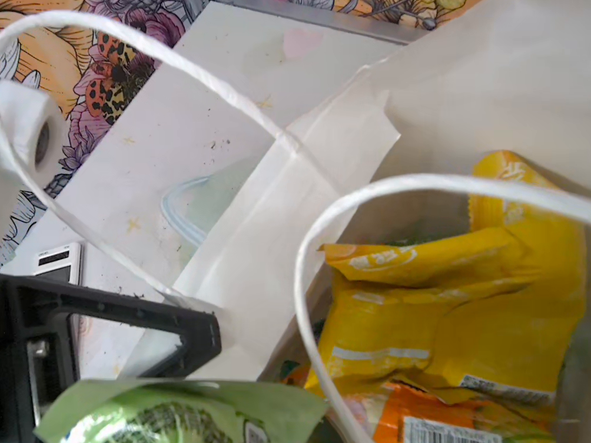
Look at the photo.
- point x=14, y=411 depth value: 10.5 cm
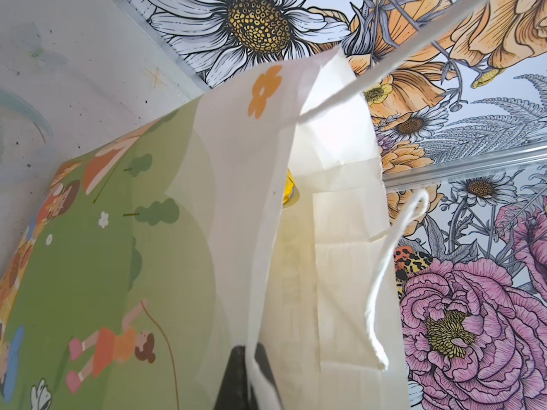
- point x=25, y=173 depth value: 22.6 cm
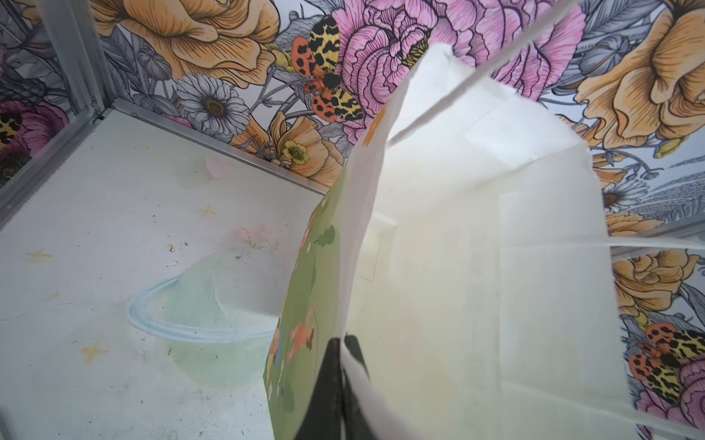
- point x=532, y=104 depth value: 16.2 cm
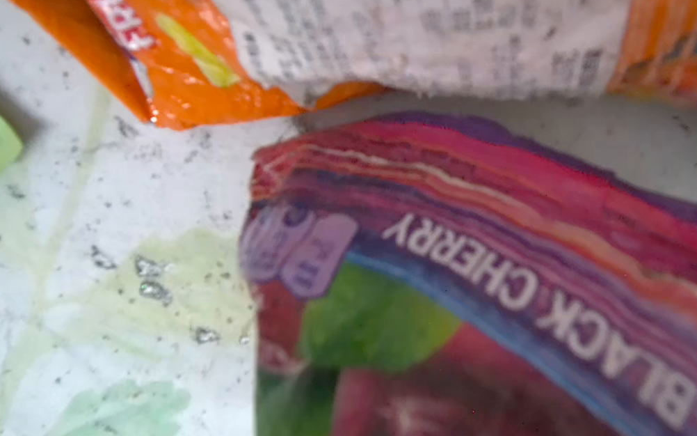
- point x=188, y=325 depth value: 12.9 cm
